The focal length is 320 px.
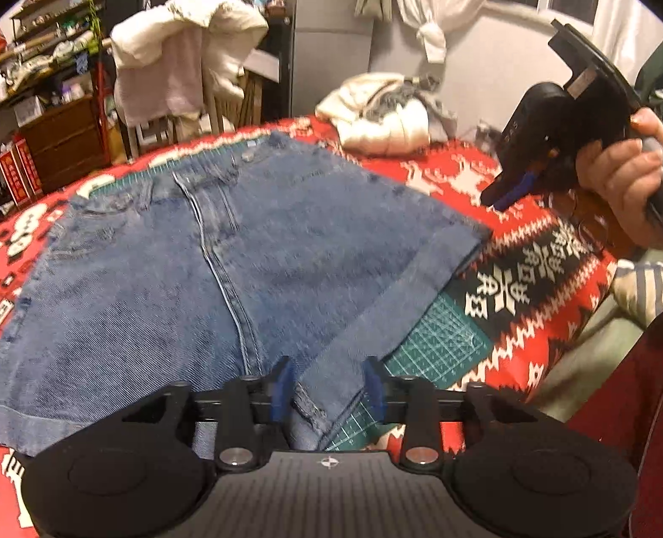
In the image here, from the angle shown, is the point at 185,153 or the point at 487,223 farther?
the point at 185,153

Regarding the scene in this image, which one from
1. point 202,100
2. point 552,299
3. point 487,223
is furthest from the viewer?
point 202,100

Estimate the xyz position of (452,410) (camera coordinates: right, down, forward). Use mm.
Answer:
(39, 44, 87)

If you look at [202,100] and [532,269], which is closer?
[532,269]

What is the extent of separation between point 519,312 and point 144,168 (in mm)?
514

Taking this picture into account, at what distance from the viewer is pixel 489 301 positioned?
10.12 inches

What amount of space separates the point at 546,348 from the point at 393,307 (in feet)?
0.485

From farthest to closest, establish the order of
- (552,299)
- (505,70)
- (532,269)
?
(505,70)
(532,269)
(552,299)

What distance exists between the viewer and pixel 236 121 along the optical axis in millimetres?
1589

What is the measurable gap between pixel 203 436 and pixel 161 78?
1063mm

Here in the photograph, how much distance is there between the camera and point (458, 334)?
9.04 inches

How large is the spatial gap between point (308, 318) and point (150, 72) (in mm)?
1017

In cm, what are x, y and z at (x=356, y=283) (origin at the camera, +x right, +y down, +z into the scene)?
(1.9, 1.1, 24.4)

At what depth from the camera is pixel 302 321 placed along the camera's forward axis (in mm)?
216

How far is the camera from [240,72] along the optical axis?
3.049ft

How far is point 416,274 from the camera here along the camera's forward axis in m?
0.258

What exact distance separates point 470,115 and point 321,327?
152.8cm

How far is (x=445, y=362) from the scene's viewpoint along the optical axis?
21.2cm

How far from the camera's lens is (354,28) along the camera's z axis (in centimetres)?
140.8

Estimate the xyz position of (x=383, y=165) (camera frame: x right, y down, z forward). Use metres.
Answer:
(0.072, -0.144, 0.418)

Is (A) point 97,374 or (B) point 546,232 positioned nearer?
(A) point 97,374

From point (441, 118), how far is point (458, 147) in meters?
0.060

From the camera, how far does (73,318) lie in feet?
0.643
